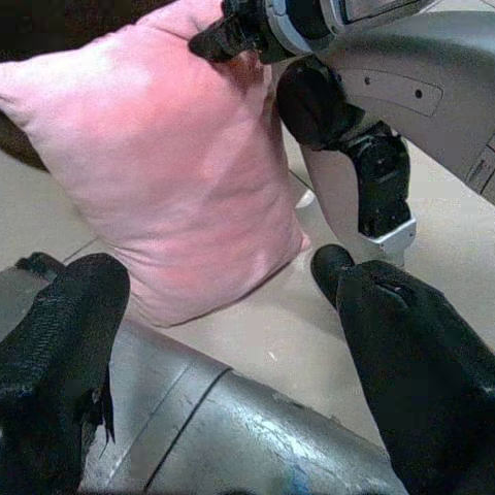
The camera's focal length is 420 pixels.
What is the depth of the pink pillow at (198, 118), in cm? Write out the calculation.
Real size ~ 23.8 cm
Opposite edges: (76, 204), (269, 70)
Size in the image = sqrt((269 - 76)**2 + (204 - 70)**2) = 235 px
Depth = focal length * real size / size in the image = 420 * 23.8 / 235 = 42.5 cm
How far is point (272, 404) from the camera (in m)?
0.14
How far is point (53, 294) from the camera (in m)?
0.08
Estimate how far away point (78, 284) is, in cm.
8.1
